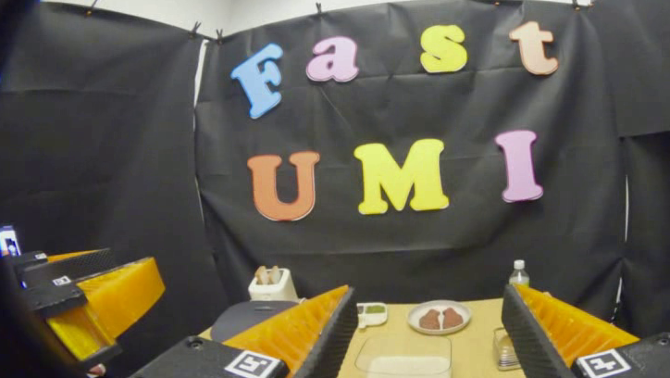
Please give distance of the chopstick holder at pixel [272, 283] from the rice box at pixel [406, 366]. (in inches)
21.6 in
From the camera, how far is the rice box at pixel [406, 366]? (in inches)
23.7 in
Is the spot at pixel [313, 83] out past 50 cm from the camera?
Yes
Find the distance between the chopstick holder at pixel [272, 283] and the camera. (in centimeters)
98.1 cm
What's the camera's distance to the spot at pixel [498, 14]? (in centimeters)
99.0 cm
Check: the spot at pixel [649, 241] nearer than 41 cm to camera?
No
